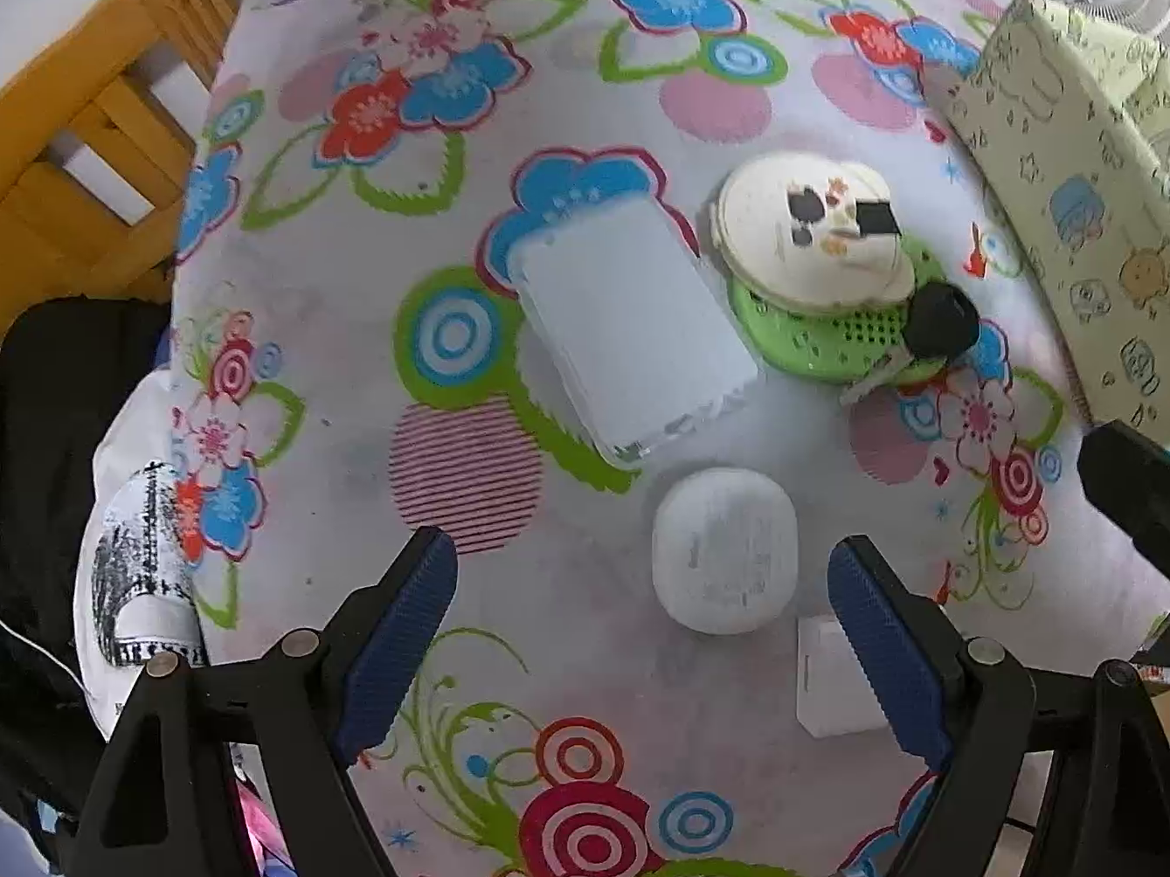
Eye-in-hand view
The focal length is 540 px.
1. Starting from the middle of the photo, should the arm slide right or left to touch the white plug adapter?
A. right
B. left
A
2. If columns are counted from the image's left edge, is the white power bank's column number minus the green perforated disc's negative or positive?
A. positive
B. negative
B
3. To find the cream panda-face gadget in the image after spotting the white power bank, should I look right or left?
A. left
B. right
B
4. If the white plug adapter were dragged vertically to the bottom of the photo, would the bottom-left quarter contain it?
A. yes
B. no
B
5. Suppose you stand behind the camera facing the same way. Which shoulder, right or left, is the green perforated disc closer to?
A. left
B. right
B
